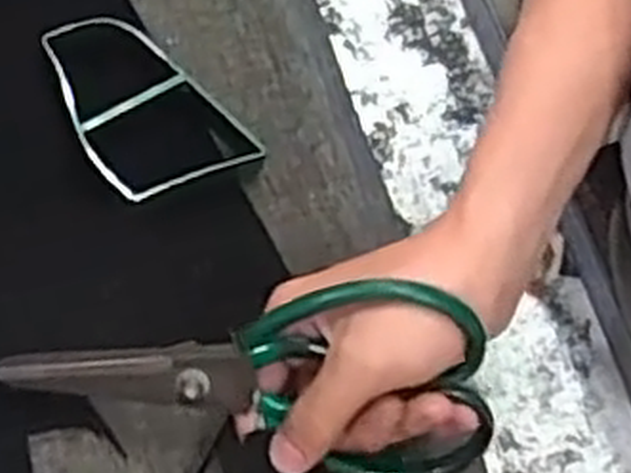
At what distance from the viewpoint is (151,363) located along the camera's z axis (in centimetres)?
47.0

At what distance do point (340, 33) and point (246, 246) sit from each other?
15.2cm

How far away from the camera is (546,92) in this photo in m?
0.450

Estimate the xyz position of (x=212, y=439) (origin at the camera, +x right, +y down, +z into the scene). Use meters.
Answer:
(-0.050, 0.094, 0.518)

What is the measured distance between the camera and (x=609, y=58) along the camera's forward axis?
0.446 m

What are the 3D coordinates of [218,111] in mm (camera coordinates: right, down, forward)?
(-49, -62, 536)

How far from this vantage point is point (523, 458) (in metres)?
0.576

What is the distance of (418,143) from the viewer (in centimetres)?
61.7

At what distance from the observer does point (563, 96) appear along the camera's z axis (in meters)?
0.449

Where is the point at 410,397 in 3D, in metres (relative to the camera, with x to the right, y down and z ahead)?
(0.036, 0.063, 0.454)

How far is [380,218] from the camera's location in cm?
55.9

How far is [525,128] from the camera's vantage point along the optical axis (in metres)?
0.451

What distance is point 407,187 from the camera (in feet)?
1.998
